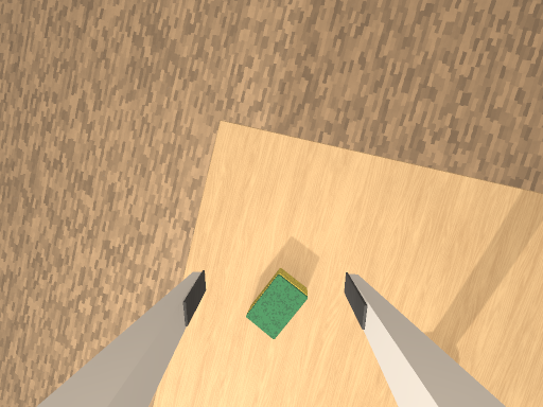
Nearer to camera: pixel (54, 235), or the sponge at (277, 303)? sponge at (277, 303)
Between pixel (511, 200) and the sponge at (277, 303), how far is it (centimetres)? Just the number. 42.7
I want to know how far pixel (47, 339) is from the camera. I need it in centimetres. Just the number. 147.8
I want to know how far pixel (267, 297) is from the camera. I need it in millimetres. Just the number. 389
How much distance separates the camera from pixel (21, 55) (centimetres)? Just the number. 142.0
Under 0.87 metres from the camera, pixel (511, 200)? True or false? true
